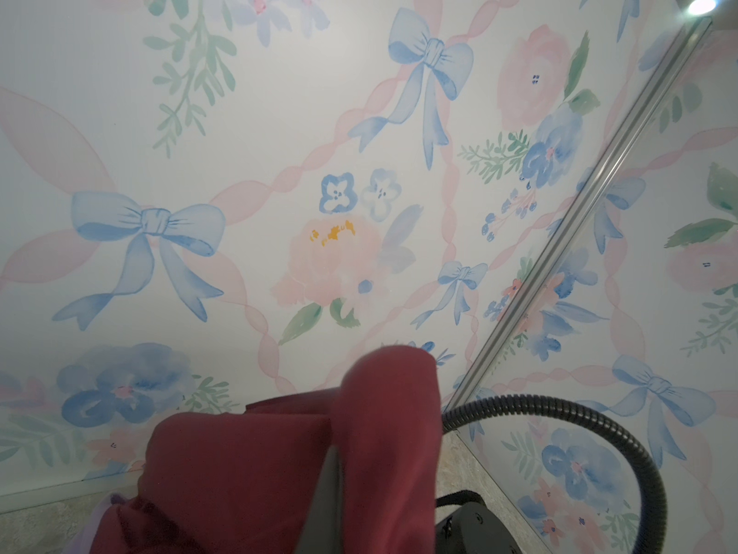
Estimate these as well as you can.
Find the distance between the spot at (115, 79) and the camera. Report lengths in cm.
26.5
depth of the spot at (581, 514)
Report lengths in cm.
68.7
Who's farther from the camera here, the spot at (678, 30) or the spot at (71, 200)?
spot at (678, 30)
